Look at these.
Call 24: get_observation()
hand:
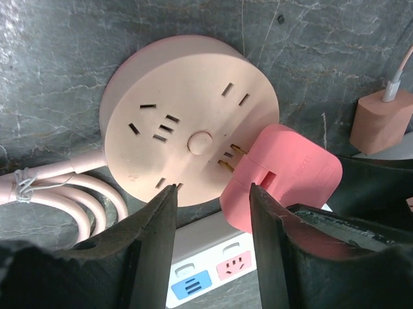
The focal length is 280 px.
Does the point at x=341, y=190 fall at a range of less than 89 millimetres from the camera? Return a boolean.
False
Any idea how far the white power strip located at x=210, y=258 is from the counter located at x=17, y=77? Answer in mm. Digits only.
183
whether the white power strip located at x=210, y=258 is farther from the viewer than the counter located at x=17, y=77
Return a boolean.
True
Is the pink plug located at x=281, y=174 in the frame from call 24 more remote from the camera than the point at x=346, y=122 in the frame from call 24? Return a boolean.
False
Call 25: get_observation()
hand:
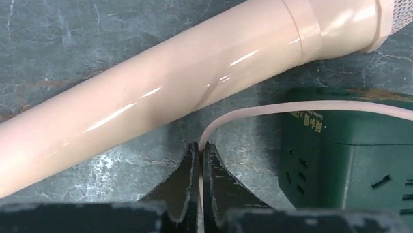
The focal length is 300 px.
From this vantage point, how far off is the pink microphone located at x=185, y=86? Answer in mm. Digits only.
122
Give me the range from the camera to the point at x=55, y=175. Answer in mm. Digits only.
158
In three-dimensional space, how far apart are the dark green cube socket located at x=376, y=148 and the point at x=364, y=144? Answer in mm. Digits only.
5
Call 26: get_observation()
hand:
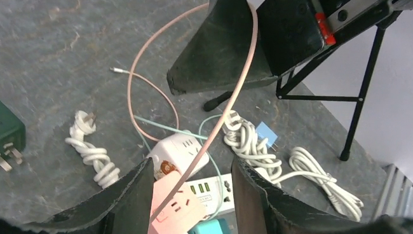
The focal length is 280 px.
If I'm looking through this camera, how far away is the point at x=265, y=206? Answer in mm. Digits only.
83
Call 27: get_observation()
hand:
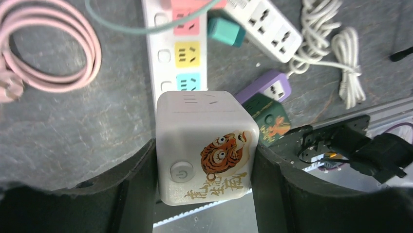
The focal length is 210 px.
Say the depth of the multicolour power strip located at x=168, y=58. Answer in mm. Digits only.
276
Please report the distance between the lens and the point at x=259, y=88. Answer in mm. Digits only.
346
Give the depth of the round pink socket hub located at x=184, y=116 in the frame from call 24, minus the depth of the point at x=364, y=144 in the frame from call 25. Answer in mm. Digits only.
35
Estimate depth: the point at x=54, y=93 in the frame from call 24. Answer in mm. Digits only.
143
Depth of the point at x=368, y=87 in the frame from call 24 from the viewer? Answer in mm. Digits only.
219
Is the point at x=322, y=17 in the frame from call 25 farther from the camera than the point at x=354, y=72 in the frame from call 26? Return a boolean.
False
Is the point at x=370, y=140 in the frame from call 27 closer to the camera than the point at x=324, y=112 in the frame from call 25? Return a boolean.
False
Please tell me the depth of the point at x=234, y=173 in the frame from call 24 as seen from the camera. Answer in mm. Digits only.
160
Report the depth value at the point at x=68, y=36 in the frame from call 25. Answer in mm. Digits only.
143
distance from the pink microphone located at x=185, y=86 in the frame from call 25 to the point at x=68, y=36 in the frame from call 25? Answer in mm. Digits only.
68
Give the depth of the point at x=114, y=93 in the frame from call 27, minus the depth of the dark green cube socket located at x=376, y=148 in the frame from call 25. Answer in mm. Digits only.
190
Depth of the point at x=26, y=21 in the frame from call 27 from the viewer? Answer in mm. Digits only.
226
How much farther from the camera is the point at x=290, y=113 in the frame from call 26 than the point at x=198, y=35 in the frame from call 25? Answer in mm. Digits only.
519
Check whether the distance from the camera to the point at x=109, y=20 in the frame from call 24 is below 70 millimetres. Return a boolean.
False
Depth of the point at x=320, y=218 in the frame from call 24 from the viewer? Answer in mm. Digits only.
145
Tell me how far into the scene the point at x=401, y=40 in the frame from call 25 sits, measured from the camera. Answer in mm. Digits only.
161
